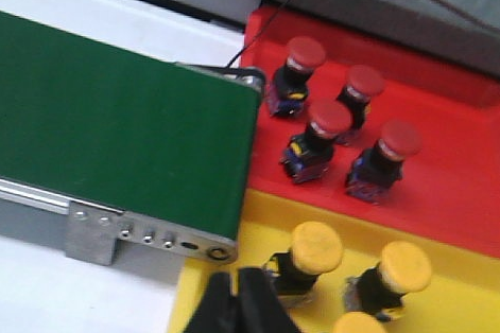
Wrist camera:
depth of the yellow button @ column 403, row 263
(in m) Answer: It's 0.36 m away.
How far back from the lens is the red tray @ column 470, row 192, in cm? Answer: Looks like 53 cm.
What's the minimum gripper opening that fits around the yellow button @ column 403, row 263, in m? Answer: My estimate is 0.04 m.
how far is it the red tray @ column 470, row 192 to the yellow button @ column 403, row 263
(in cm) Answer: It comes to 22 cm.
